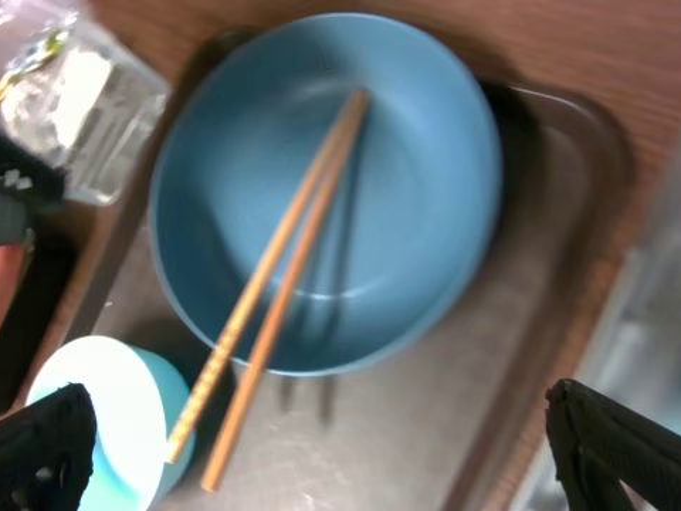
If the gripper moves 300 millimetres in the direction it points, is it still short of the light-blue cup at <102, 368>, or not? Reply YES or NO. NO
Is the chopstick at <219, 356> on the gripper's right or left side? left
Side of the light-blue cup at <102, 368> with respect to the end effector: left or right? left
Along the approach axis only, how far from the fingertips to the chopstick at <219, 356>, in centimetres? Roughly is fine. roughly 12 centimetres
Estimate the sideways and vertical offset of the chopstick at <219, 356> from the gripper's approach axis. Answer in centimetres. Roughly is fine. 5 centimetres left, 8 centimetres down
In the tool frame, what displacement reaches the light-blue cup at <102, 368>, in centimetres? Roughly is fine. 15 centimetres left, 14 centimetres down, 19 centimetres forward
